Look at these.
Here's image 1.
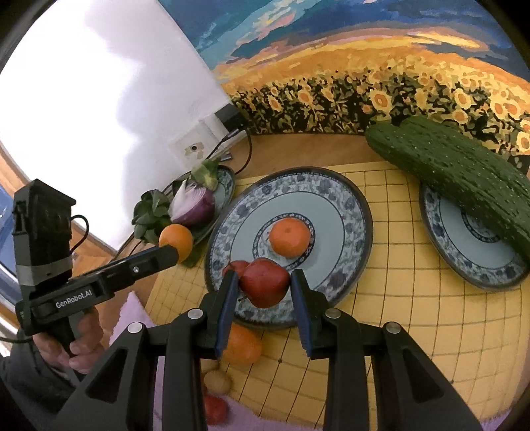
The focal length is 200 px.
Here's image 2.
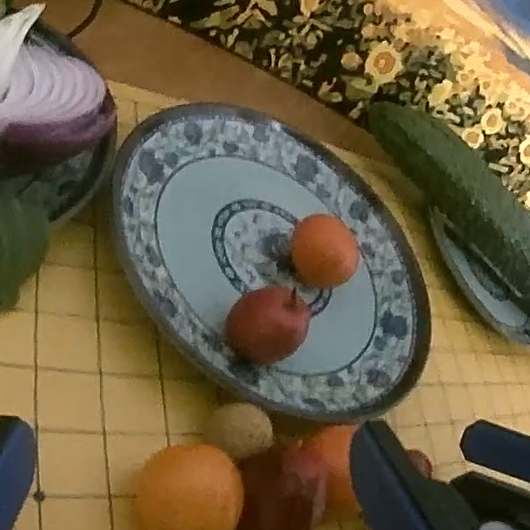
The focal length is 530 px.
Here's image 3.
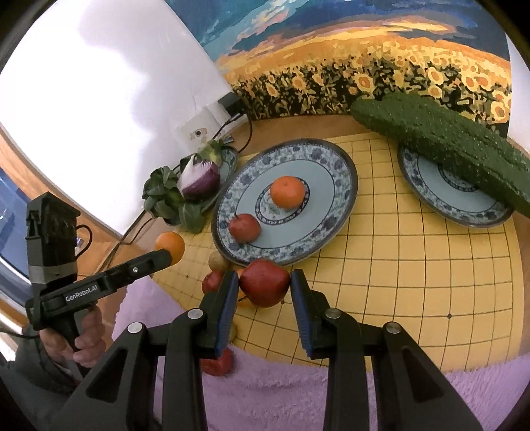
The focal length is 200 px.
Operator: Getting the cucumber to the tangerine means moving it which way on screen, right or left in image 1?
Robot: left
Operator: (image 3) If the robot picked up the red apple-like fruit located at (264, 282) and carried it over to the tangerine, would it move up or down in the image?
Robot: up
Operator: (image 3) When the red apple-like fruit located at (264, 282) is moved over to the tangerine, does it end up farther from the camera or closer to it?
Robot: farther
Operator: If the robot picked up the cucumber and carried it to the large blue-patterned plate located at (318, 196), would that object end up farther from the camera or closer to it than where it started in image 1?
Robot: farther
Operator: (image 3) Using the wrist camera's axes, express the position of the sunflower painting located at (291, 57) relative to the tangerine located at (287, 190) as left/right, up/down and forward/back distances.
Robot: 0.7 inches right, 8.6 inches up and 1.5 inches forward
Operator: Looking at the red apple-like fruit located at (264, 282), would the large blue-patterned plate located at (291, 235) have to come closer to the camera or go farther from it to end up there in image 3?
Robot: closer
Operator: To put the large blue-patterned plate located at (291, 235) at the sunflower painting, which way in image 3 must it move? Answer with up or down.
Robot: up
